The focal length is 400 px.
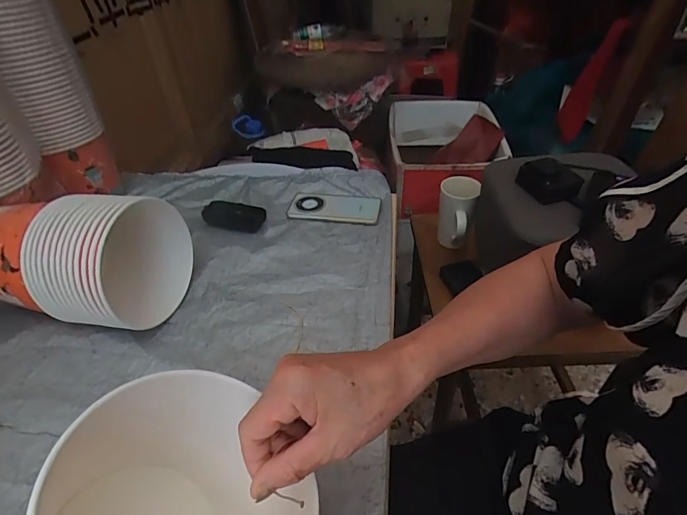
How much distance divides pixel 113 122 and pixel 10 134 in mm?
518

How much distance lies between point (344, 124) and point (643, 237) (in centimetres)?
116.5

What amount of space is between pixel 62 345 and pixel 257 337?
243mm

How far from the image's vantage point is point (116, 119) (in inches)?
40.45

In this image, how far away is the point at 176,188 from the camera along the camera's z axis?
74.9 cm

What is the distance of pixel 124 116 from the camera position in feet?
3.375

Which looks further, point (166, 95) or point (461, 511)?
point (166, 95)

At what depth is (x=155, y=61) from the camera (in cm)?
101.6

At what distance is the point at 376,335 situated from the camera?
500mm

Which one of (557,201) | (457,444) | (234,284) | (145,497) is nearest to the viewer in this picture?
(145,497)

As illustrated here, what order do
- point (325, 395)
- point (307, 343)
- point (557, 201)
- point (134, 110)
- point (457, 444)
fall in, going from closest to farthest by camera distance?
point (325, 395) → point (457, 444) → point (307, 343) → point (557, 201) → point (134, 110)

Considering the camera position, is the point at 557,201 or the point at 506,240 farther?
the point at 506,240

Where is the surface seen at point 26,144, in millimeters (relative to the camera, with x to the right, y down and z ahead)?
(-448, -160, 562)

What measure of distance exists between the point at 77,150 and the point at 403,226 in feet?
3.162

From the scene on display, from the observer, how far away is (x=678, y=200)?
10.78 inches

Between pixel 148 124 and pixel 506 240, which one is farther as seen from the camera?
pixel 148 124

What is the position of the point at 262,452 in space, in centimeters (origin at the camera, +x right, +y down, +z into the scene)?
(-5.4, 13.0, 26.5)

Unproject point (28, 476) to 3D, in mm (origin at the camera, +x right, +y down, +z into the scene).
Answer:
(-304, 212, 384)

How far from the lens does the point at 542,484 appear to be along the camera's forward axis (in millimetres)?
336

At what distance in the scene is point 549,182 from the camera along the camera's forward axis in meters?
0.662

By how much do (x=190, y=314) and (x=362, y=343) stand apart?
0.236m

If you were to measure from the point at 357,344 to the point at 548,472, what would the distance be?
23.4 cm

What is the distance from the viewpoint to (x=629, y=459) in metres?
0.239
